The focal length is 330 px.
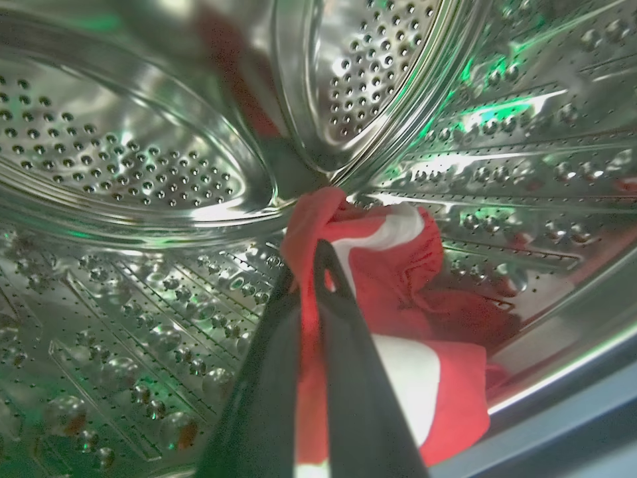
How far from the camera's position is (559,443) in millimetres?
149

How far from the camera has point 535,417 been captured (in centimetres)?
16.0

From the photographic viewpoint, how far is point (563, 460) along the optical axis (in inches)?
5.72

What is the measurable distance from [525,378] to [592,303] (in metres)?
0.056

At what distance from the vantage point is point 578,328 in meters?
0.170

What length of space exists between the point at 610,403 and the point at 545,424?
2.9cm

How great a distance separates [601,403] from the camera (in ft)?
0.476

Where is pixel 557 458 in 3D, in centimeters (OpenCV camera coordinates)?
(10.9, 10.0, 14.7)

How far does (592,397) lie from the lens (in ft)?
0.487

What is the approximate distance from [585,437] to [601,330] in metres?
0.050

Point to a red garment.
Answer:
(403, 266)

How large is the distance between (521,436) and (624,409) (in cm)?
4.6

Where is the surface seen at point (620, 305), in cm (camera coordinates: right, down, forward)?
(15.0, 3.3, 15.9)

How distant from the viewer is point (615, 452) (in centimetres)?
13.4

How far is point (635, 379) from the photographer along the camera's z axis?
0.456 feet
